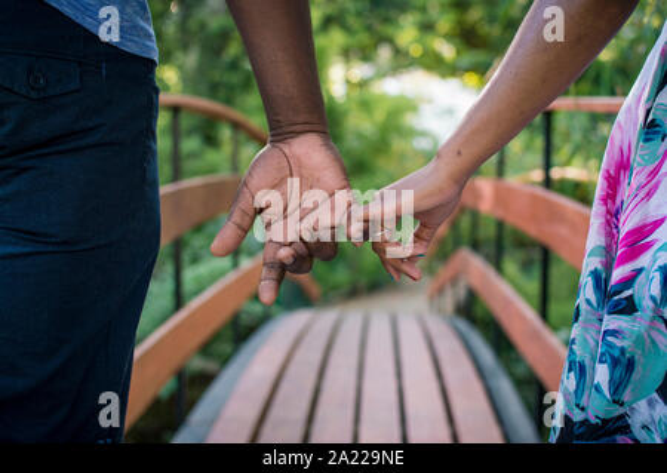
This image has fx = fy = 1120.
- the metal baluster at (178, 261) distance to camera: 3.31 meters
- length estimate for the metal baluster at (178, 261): 0.92 meters
